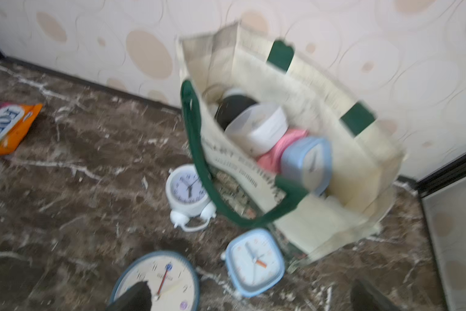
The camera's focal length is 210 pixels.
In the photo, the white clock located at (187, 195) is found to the left of the gripper.
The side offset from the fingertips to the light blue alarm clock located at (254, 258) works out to 0.2 inches right.
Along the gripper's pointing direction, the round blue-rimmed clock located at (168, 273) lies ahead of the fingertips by 6.3 inches.
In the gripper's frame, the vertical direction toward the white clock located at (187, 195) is down.
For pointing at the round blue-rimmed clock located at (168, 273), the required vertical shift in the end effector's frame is down.
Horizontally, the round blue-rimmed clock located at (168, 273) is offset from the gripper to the left.
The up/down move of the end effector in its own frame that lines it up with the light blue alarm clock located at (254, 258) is 7.5 inches down.
